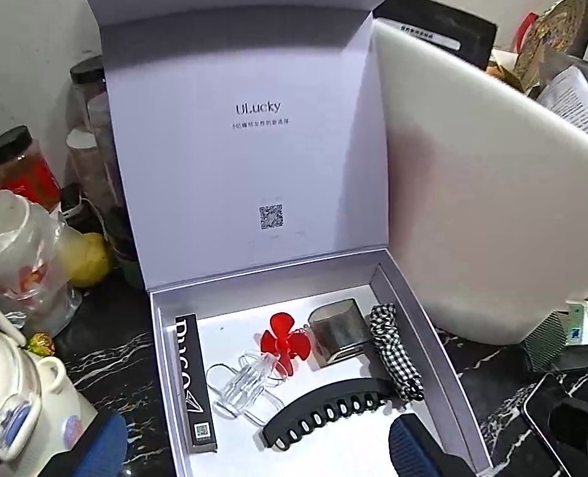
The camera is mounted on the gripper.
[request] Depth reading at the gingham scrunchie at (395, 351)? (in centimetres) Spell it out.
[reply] Thirty centimetres.
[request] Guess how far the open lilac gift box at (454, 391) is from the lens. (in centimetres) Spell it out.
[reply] Twenty-seven centimetres.
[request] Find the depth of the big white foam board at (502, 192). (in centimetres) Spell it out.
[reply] Twenty-six centimetres.
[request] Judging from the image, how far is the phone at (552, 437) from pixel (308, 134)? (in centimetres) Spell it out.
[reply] Thirty-eight centimetres.
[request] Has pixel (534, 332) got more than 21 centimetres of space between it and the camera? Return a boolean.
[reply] True
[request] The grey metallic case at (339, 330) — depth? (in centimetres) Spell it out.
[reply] Thirty-one centimetres.
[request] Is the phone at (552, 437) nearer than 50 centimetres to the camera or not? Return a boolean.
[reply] True
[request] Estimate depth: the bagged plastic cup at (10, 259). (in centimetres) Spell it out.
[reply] Twenty-four centimetres.
